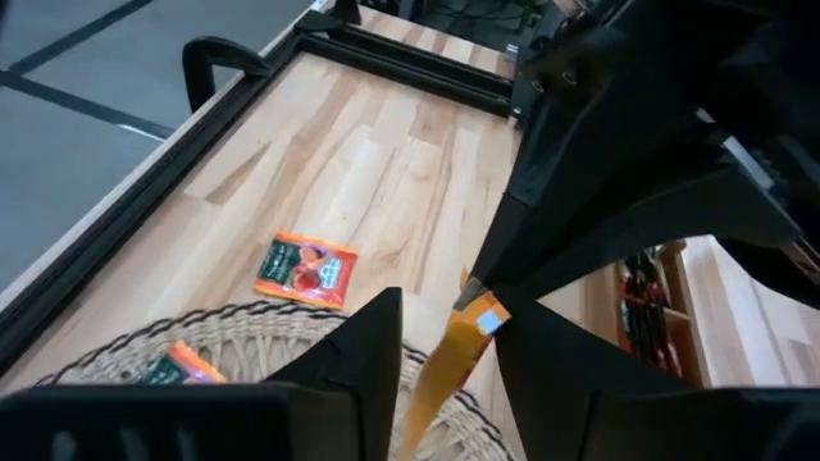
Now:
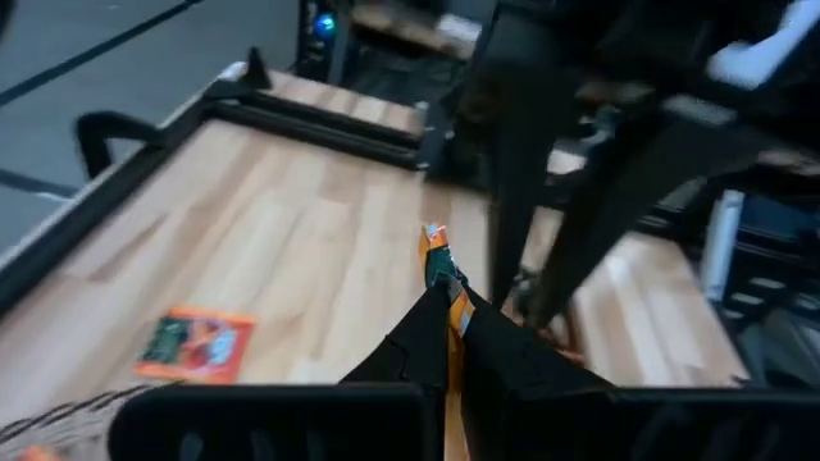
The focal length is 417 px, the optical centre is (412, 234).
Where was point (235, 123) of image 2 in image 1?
[325, 57]
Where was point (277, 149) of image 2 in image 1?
[368, 86]
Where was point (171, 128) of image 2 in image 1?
[270, 58]
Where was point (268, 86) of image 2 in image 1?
[358, 20]
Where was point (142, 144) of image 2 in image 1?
[241, 73]
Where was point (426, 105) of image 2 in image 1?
[515, 49]
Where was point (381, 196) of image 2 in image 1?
[472, 139]
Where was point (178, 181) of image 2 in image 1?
[277, 112]
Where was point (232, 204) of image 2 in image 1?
[329, 138]
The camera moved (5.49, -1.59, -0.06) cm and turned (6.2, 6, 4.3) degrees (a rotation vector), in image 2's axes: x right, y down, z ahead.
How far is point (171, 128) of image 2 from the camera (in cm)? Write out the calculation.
Same point in image 1: (270, 58)
Lens distortion: small
Without the rotation = (270, 58) rotated by (-6.2, -6, -4.3) degrees = (214, 115)
Disparity in x = 214 − 171 = 43 px
Pixels from centre = 214 − 412 = -198 px
Depth = (focal length × move right − pixels from centre × move ahead) / disparity = (417 × 5.49 − (-198) × (-0.06)) / 43 = (2289.33 − 11.88) / 43 = 2277.45 / 43 = 53.0 cm
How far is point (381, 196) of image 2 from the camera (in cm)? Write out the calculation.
Same point in image 1: (472, 139)
Lens distortion: small
Without the rotation = (472, 139) rotated by (-6.2, -6, -4.3) degrees = (422, 184)
Disparity in x = 422 − 381 = 41 px
Pixels from centre = 422 − 412 = 10 px
Depth = (focal length × move right − pixels from centre × move ahead) / disparity = (417 × 5.49 − 10 × (-0.06)) / 41 = (2289.33 − (-0.6)) / 41 = 2289.93 / 41 = 55.9 cm
